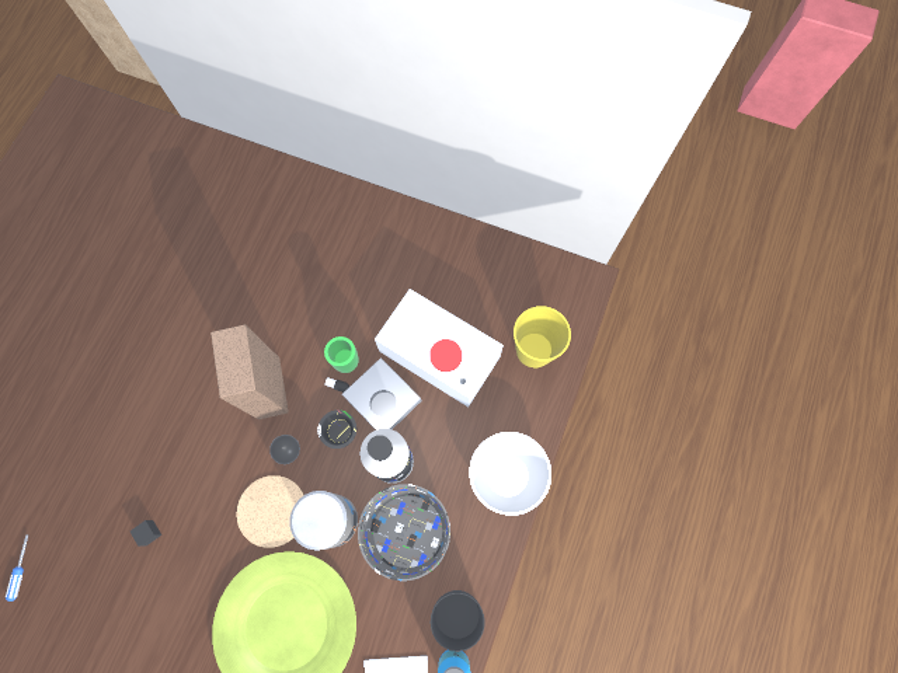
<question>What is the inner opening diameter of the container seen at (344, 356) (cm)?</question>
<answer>roughly 3.5 centimeters</answer>
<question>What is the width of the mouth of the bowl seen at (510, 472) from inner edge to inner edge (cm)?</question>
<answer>roughly 10.6 centimeters</answer>
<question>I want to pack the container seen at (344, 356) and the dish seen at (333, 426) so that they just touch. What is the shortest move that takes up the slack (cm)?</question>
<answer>roughly 6.0 centimeters</answer>
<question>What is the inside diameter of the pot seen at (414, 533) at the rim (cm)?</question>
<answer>roughly 11.8 centimeters</answer>
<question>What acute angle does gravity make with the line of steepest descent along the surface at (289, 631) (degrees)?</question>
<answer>roughly 90 deg</answer>
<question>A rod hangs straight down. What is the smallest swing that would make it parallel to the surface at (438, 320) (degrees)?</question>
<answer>roughly 90 deg</answer>
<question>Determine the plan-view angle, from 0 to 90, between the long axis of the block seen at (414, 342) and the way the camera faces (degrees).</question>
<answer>roughly 57 deg</answer>
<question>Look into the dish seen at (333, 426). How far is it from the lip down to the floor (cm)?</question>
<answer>roughly 2.0 centimeters</answer>
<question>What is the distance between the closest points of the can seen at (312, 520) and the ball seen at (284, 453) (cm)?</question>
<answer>roughly 6.4 centimeters</answer>
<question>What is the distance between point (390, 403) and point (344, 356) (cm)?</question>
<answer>roughly 10.2 centimeters</answer>
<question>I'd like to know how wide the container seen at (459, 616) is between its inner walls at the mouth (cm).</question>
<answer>roughly 6.7 centimeters</answer>
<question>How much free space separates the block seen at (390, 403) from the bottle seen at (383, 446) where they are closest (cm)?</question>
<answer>roughly 0.7 centimeters</answer>
